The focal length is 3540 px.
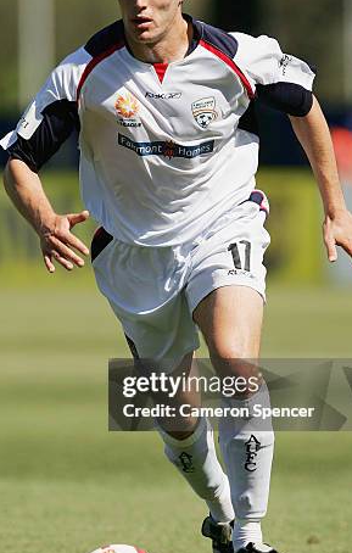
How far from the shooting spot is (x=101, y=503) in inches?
746

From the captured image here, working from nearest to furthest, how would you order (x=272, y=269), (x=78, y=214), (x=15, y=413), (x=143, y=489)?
(x=78, y=214), (x=143, y=489), (x=15, y=413), (x=272, y=269)

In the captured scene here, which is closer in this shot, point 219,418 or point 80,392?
point 219,418

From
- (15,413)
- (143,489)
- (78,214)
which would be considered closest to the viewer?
(78,214)

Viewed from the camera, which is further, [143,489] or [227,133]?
[143,489]

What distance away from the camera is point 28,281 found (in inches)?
1970

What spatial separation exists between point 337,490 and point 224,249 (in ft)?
21.8

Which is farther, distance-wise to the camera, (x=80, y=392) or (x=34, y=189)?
(x=80, y=392)

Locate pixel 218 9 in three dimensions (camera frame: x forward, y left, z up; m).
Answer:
(58.90, -0.71, 4.44)

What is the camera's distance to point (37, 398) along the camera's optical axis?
2836cm

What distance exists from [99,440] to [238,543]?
11.6m

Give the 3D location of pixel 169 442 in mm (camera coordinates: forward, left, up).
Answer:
(14181, 24, -665)

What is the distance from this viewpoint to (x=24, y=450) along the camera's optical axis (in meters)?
23.3

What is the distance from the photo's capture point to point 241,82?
1355cm

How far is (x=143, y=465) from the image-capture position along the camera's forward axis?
2230cm

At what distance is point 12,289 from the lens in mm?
49438

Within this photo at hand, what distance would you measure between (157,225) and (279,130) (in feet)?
164

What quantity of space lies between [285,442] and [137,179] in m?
10.9

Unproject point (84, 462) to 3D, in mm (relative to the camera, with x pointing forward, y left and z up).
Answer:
(22346, 576, -1171)

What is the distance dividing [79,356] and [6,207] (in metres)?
16.1

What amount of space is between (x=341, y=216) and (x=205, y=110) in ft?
2.16

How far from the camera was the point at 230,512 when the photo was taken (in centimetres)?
1448

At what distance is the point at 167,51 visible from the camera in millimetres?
13561
